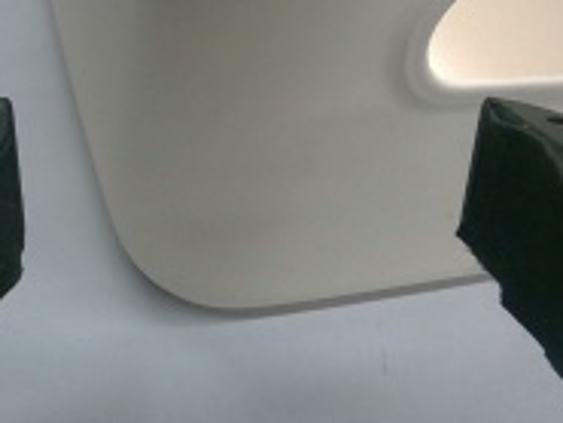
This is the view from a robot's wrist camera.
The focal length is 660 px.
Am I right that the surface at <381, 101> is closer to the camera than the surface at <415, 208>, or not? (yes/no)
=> yes
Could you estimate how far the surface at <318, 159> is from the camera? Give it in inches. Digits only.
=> 5.4
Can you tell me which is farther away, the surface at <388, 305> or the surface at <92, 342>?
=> surface at <388, 305>
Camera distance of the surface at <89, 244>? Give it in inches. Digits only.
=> 7.5
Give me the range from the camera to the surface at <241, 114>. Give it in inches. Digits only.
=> 4.9
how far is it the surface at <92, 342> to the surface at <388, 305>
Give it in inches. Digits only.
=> 3.4
